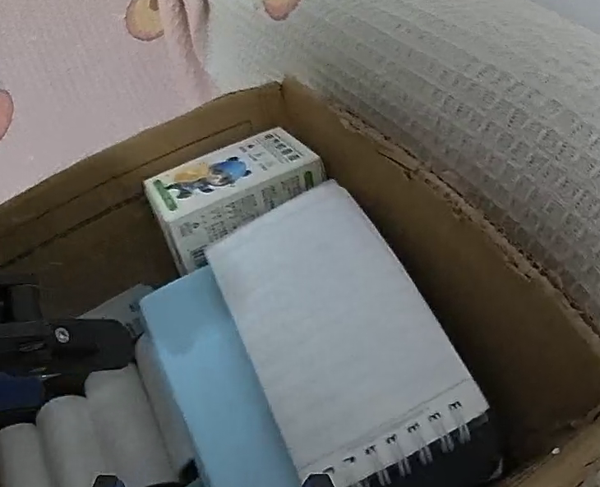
whats closer to the camera the surface at [164, 62] or the surface at [329, 120]
Options: the surface at [329, 120] | the surface at [164, 62]
the surface at [329, 120]

Would the surface at [384, 469] be more than 0.3 m from the camera in this shot?
Options: No | Yes
No

Camera distance of the surface at [521, 10]?
Options: 0.199 m | 0.330 m | 0.547 m | 0.120 m
0.199 m

Compute the depth of the surface at [542, 351] in camera coordinates.
Options: 0.315 m | 0.159 m
0.159 m

